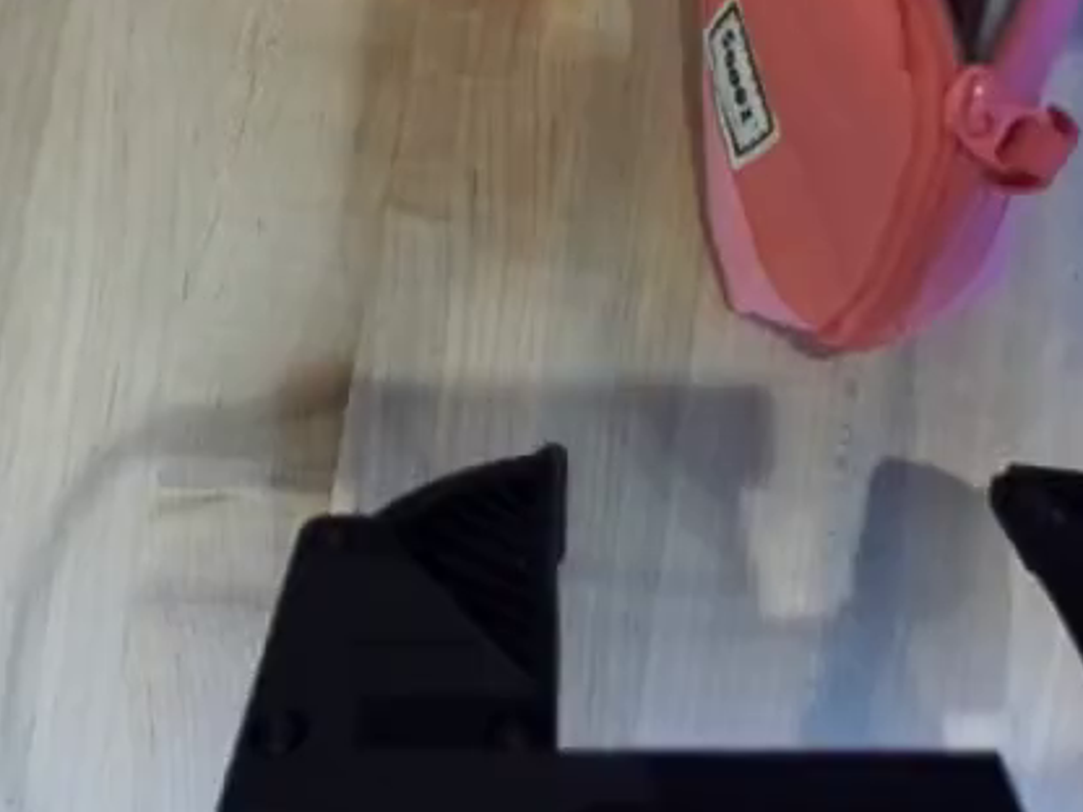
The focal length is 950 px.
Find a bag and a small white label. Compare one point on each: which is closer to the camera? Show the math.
Bag: at (881, 131), depth ~ 19.6 cm
Small white label: at (738, 79), depth ~ 23.5 cm
Depths: 19.6 < 23.5
Closer: bag
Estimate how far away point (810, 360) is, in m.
0.269
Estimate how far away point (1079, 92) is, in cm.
28.3
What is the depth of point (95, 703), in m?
0.245
